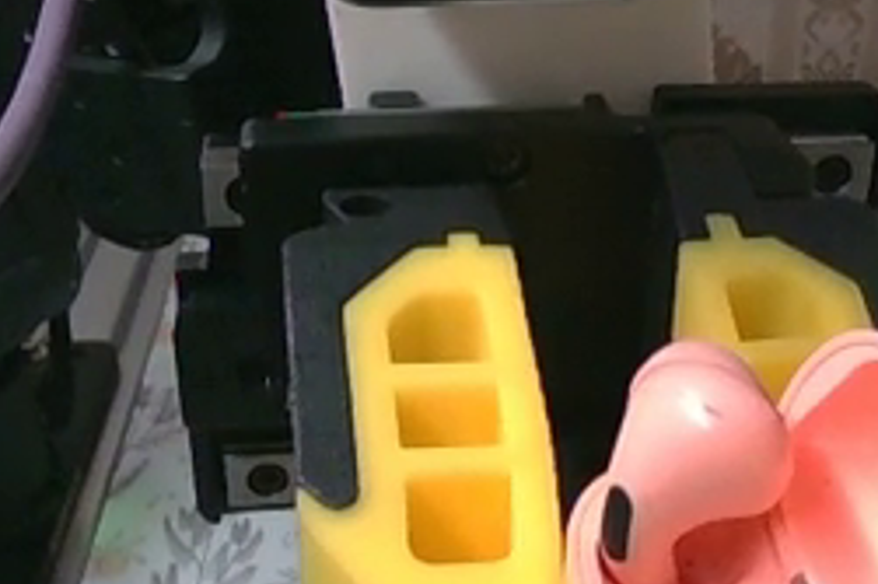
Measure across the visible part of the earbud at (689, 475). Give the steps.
Physical span ≈ 1.4 cm
Edges: (612, 454), (774, 499)
Span in pixels = √((774 − 612)² + (499 − 454)²) = 168 px
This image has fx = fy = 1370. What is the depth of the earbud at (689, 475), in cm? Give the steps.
Distance from the camera = focal length × physical span ÷ span in pixels = 1370 × 1.4 ÷ 168 = 11.4 cm
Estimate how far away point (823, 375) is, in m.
0.123
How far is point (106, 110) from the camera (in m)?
0.274
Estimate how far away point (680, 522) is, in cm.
11.9
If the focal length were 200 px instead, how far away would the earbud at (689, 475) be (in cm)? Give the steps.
Distance from the camera = focal length × physical span ÷ span in pixels = 200 × 1.4 ÷ 168 = 1.7 cm
